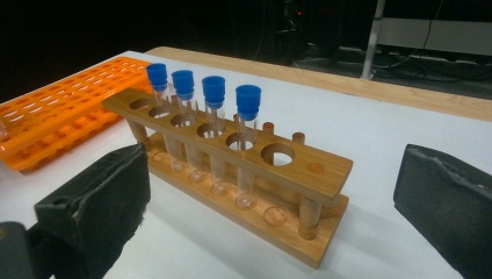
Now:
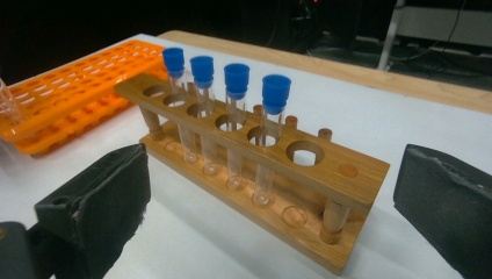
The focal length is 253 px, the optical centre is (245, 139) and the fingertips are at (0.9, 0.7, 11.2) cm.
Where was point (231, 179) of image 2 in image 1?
[216, 185]
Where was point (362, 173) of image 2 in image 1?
[328, 170]
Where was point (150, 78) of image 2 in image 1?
[137, 92]
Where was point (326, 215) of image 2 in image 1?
[301, 212]
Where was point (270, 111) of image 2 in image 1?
[245, 118]
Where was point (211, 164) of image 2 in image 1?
[197, 171]
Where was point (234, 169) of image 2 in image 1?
[218, 174]
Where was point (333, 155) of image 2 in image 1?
[303, 155]
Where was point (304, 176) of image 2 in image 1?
[276, 174]
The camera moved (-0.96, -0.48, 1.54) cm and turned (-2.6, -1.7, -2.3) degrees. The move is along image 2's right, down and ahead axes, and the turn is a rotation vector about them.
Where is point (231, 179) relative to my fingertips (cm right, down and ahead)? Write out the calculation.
In image 1: (216, 185)
Lens distortion: small
Corrected for the turn = (216, 185) rotated by (2.6, 1.7, 2.3) degrees = (222, 172)
Shift in x = 222 − 231 = -9 px, too small to triangulate
Depth ≈ 22.3 cm
Right of the camera = (x − centre x) × depth ÷ focal length = (231 − 245) × 22.3 ÷ 253 = -1.2 cm
Down from the camera = (y − centre y) × depth ÷ focal length = (179 − 139) × 22.3 ÷ 253 = 3.5 cm
From the fingertips = (right, down, depth) − fingertips = (-1.2, 3.5, 22.3) − (0.9, 0.7, 11.2) = (-2.1, 2.8, 11.1) cm
Between the fingers? no
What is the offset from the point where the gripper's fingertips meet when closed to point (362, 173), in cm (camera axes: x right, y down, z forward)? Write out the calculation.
In image 1: (328, 170)
Lens distortion: small
Corrected for the turn = (328, 170) rotated by (2.6, 1.7, 2.3) degrees = (335, 162)
Shift in x = 335 − 362 = -27 px
Pixels from centre = 335 − 245 = 90 px
Depth = (focal length × move right − pixels from centre × move ahead) ÷ shift = (253 × (-0.96) − 90 × 1.54) ÷ (-27) = (-242.88 − 138.6) ÷ (-27) = -381.48 ÷ (-27) = 14.1 cm
Right of the camera = (x − centre x) × depth ÷ focal length = (362 − 245) × 14.1 ÷ 253 = 6.5 cm
Down from the camera = (y − centre y) × depth ÷ focal length = (173 − 139) × 14.1 ÷ 253 = 1.9 cm
From the fingertips = (right, down, depth) − fingertips = (6.5, 1.9, 14.1) − (0.9, 0.7, 11.2) = (5.6, 1.2, 2.9) cm
Between the fingers? no
